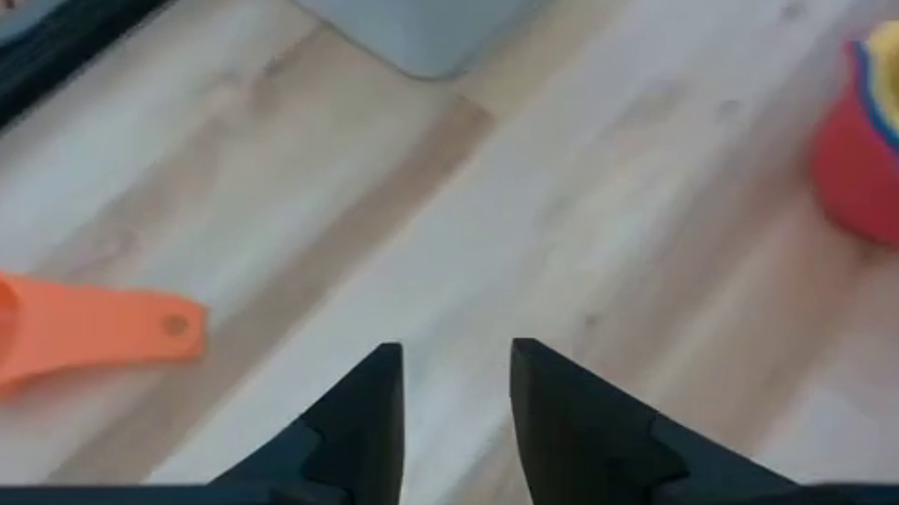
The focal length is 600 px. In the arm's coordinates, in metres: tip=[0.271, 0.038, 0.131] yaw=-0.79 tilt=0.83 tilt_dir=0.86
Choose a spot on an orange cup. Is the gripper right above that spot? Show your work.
Orange cup: at (25, 331)
Where the gripper would land: (460, 477)
Gap right in the image: about -0.186 m
Gap up in the image: about 0.059 m
Image right, in the arm's axes = (cos(yaw), sin(yaw)) = (cos(-0.79), sin(-0.79)) = (0.704, -0.710)
Image up, in the arm's axes = (-sin(yaw), cos(yaw)) = (0.710, 0.704)
Move = gap right * image right + gap up * image up = -0.186 * (0.704, -0.710) + 0.059 * (0.710, 0.704) = (-0.089, 0.174) m
Goal = tip + move = (0.271, 0.038) + (-0.089, 0.174) = (0.182, 0.212) m
Distance to move = sqrt((-0.089)^2 + 0.174^2) = 0.195 m
Lined up (within 0.02 m)? 0.195 >= 0.02, so no
